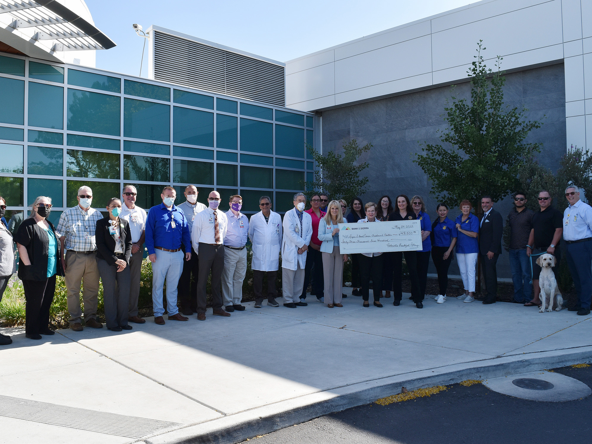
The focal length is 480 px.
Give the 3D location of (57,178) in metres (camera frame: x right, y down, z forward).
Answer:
(-5.52, -1.00, 10.98)

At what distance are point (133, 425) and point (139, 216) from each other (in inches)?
166

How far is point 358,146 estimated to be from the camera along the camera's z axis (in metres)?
15.7

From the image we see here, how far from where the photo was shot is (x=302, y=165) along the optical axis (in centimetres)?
1659

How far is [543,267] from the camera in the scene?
8.29 m

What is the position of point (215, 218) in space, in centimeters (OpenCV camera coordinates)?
(-129, -6, 772)

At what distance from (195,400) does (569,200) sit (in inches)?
278

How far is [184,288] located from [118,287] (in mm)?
1344

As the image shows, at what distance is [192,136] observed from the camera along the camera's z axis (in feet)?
44.4

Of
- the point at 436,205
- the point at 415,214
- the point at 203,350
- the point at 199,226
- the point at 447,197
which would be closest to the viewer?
the point at 203,350

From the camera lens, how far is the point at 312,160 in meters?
16.8

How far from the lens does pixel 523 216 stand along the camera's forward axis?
9029 millimetres

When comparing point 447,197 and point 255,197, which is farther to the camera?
point 255,197

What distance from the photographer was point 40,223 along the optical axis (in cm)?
632

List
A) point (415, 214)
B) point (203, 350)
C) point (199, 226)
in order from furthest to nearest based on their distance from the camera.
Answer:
point (415, 214) > point (199, 226) > point (203, 350)

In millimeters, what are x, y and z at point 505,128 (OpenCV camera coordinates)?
(4358, -1954, 10102)

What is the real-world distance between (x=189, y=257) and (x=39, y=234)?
2.19 meters

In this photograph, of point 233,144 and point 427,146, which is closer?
point 427,146

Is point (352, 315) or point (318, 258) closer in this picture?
point (352, 315)

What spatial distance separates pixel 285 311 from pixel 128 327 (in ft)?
8.86

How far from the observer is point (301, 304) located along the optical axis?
29.3 feet

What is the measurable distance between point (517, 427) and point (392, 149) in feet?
39.3

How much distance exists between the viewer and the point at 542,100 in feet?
40.8
